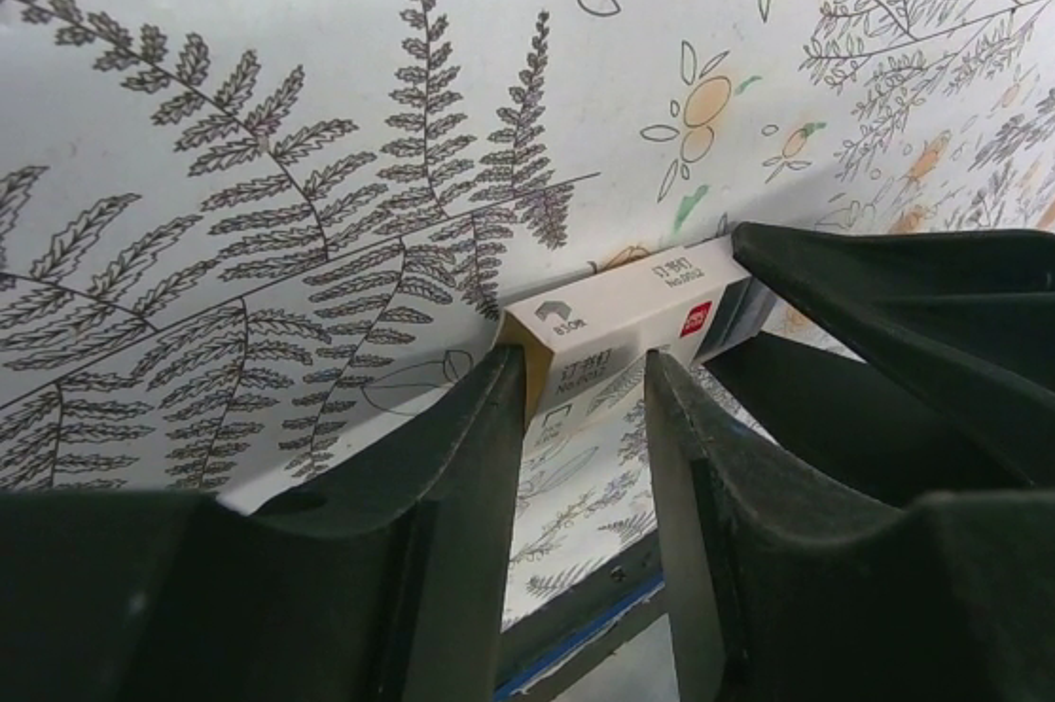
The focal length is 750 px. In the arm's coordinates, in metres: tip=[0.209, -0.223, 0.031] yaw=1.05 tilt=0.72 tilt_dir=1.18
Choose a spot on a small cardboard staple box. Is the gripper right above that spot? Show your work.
Small cardboard staple box: at (684, 301)
Spot straight below the gripper: (584, 365)
Gap right in the image ≈ 0.027 m
Gap up in the image ≈ 0.002 m
Image right, in the arm's axes = (cos(yaw), sin(yaw)) = (cos(1.05), sin(1.05)) = (0.498, 0.867)
Image up, in the arm's axes = (-sin(yaw), cos(yaw)) = (-0.867, 0.498)
Move = gap right × image right + gap up × image up = 0.027 × (0.498, 0.867) + 0.002 × (-0.867, 0.498) = (0.012, 0.024) m
Target = tip + move = (0.209, -0.223) + (0.012, 0.024) = (0.221, -0.199) m
Length of the move = √(0.012² + 0.024²) = 0.027 m
Lined up (within 0.02 m)? 0.027 ≥ 0.02, so no
